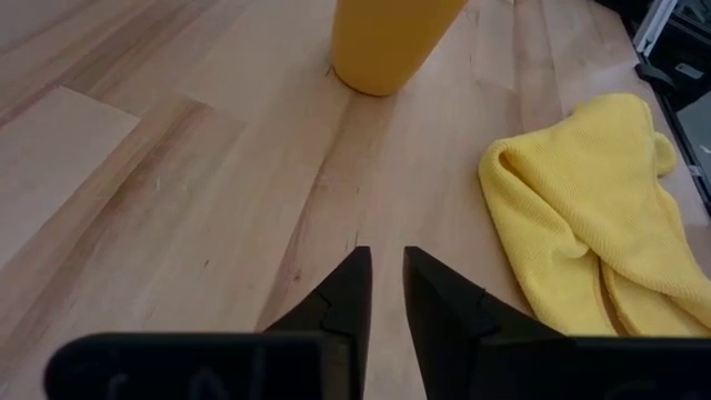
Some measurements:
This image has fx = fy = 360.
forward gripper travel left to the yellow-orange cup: 5.3 inches
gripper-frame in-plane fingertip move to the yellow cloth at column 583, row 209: Right 5.1 inches, down 0.9 inches
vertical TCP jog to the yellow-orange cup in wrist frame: Up 3.1 inches
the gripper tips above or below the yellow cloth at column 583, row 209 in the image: Below
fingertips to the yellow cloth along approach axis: 4.3 inches
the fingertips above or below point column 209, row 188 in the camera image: Below
